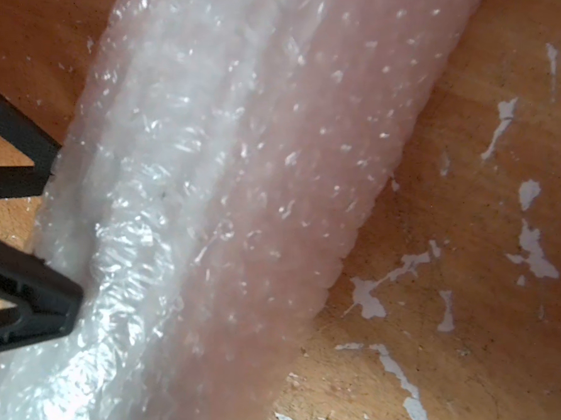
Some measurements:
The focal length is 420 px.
Prompt: Which lies at the greater depth: the point at (x=85, y=353) or the point at (x=417, y=328)? Use a full sentence.
Response: Between the point at (x=417, y=328) and the point at (x=85, y=353), the one that lies farther from the camera is the point at (x=417, y=328).

Prompt: If I'm looking through this camera, how far away is the point at (x=322, y=352)? [centimetres] Use a full sentence.
Response: In this image, the depth of the point at (x=322, y=352) is roughly 18.0 centimeters.

Prompt: Can you measure the point at (x=8, y=46) to the point at (x=510, y=5)? [centimetres] Use a full sentence.
Response: The direct distance between the point at (x=8, y=46) and the point at (x=510, y=5) works out to 21.8 centimeters.

Prompt: Does the point at (x=153, y=120) lie beyond 20 centimeters of the camera?
Response: No

Prompt: What is the depth value of the point at (x=510, y=5)? [centimetres] Use a full sentence.
Response: The distance from the camera to the point at (x=510, y=5) is 18.7 centimeters.

Prompt: If I'm looking through this camera, how far away is the point at (x=30, y=311)? [centimetres] Use a full sentence.
Response: The depth of the point at (x=30, y=311) is 9.4 centimeters.

Prompt: Can you tell how far the point at (x=8, y=46) is from the camera? [centimetres] Use a full sentence.
Response: Looking through the camera, the point at (x=8, y=46) is about 20.0 centimeters away.

